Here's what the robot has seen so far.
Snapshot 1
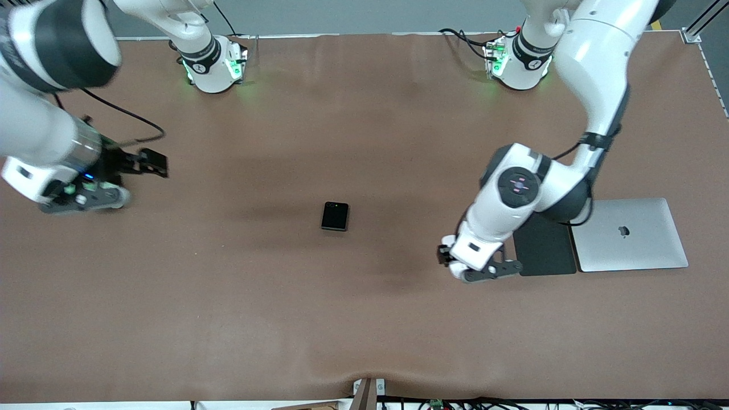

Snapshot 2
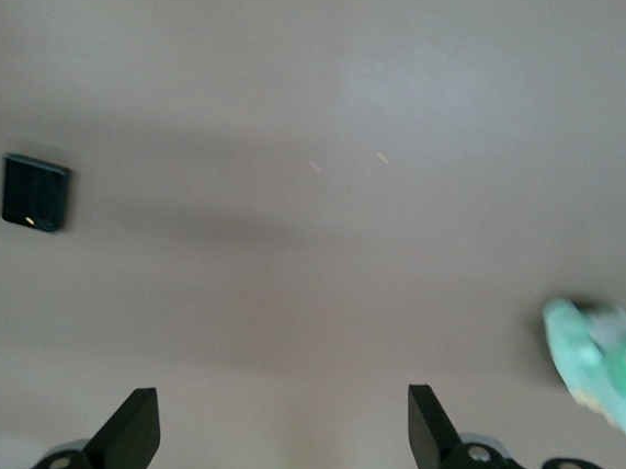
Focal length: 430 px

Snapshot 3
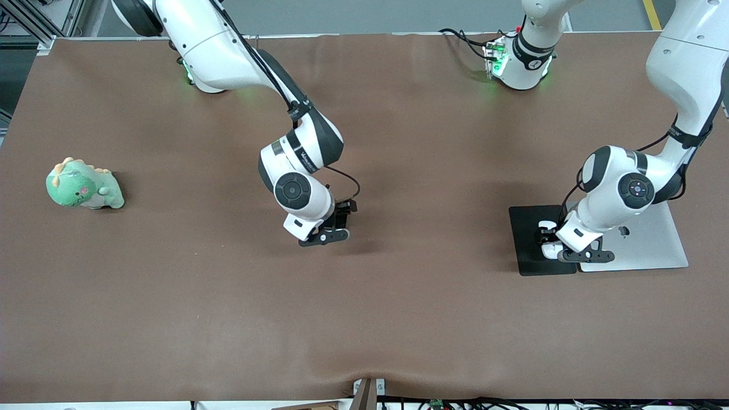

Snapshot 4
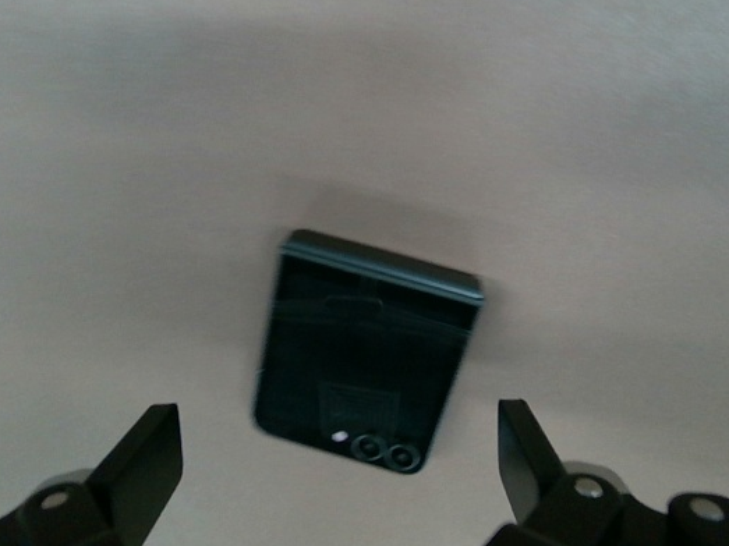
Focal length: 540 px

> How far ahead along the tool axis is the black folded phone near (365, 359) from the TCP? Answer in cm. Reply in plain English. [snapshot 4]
The axial distance from the jaws to the black folded phone near (365, 359) is 2.5 centimeters.
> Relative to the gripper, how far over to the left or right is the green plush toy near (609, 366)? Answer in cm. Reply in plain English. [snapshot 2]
Lining my fingers up with the green plush toy near (609, 366) takes a sideways move of 32.2 centimeters right.
